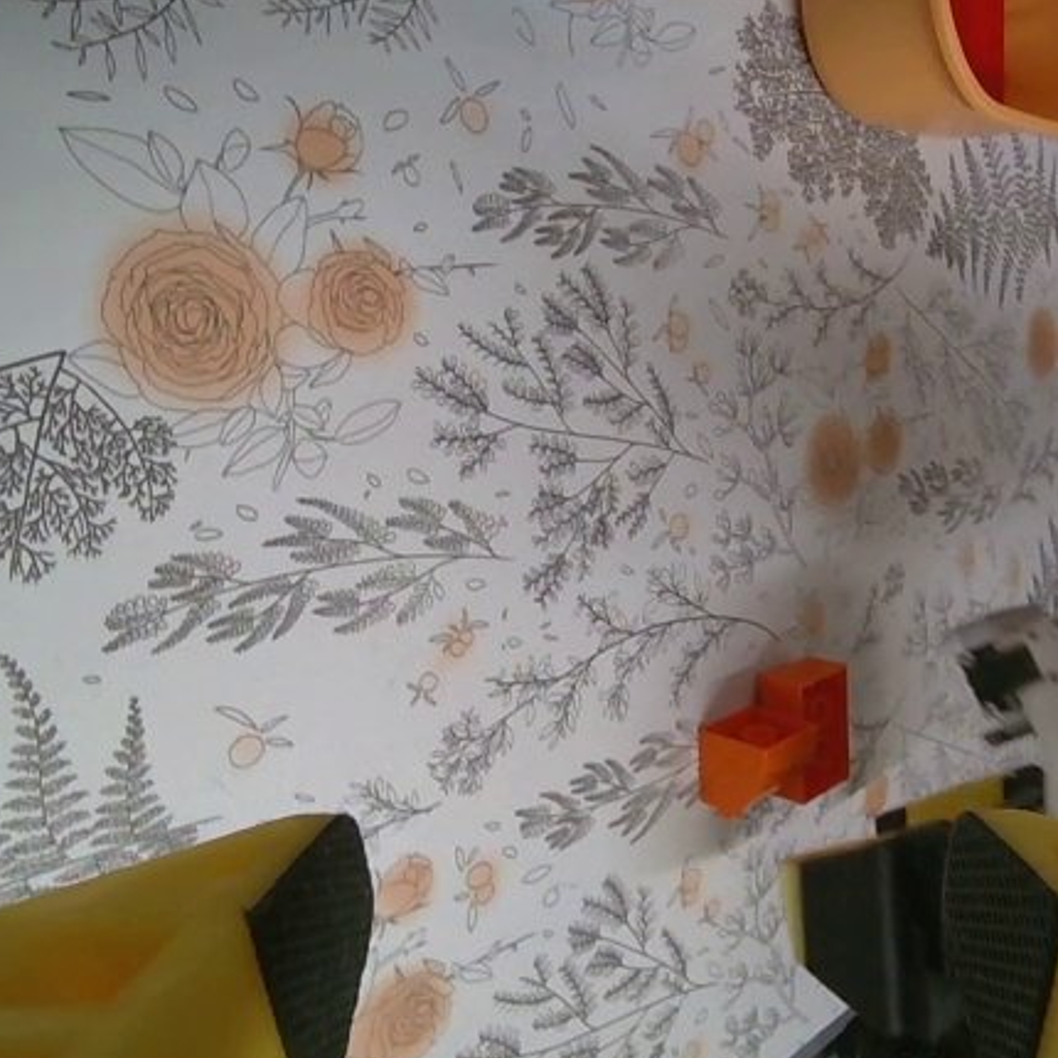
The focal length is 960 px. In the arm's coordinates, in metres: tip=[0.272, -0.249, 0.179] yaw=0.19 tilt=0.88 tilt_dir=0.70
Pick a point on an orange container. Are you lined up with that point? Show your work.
Orange container: at (879, 13)
Going straight down, the gripper lands at: (108, 639)
Offset right in the picture: about 0.240 m
Offset up in the picture: about 0.189 m
Picture right, in the arm's axes = (cos(yaw), sin(yaw)) = (cos(0.19), sin(0.19)) = (0.982, 0.189)
Picture up, in the arm's axes = (-sin(yaw), cos(yaw)) = (-0.189, 0.982)
Move = offset right * picture right + offset up * picture up = 0.240 * (0.982, 0.189) + 0.189 * (-0.189, 0.982) = (0.200, 0.231) m
Goal = tip + move = (0.272, -0.249) + (0.200, 0.231) = (0.472, -0.018) m
Length of the move = sqrt(0.200^2 + 0.231^2) = 0.306 m
Lined up (within 0.02 m)? 0.306 >= 0.02, so no
